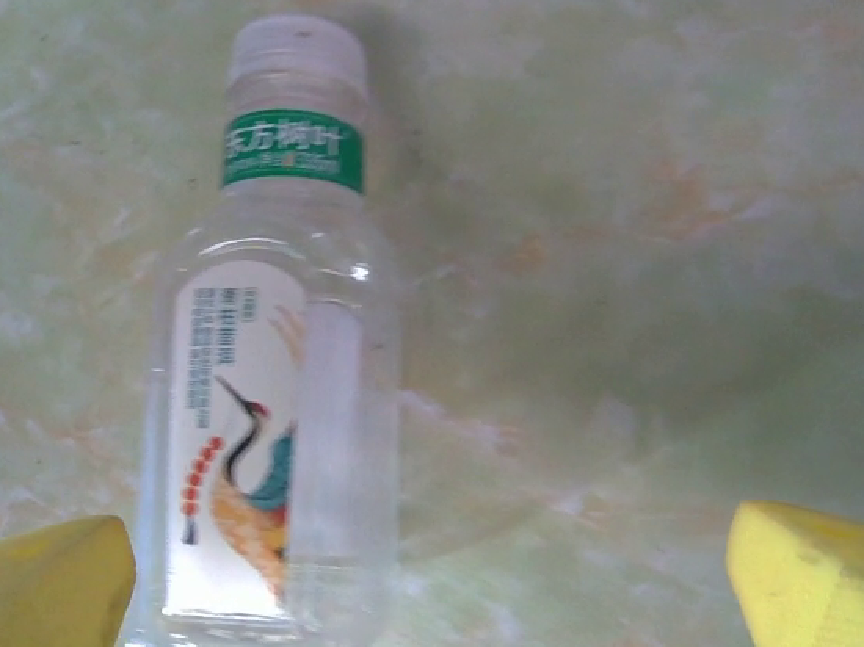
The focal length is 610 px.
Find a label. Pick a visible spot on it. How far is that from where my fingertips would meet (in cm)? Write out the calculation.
Where the fingertips would meet: pixel (428, 539), depth ≈ 9.3 cm
Label: pixel (275, 141), depth ≈ 15.7 cm
Ahead = object depth - fingertip depth = 15.7 - 9.3 = 6.4 cm
Right of the fingertips ≈ -3.8 cm
Down from the fingertips ≈ -7.7 cm
Total distance = √(ahead² + right² + down²) = √(6.4² + (-3.8)² + (-7.7)²) = 10.7 cm
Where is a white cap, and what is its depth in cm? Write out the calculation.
Location: (309, 44)
Edges: (234, 47), (365, 59)
Apparent size = √((365 - 234)² + (59 - 47)²) = 132 px
Actual size ≈ 3.7 cm
Distance from the camera = focal length · actual size / apparent size = 610 · 3.7 / 132 = 17.1 cm
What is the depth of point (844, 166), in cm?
18.1
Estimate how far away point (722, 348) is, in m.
0.179
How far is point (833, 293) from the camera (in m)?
0.176
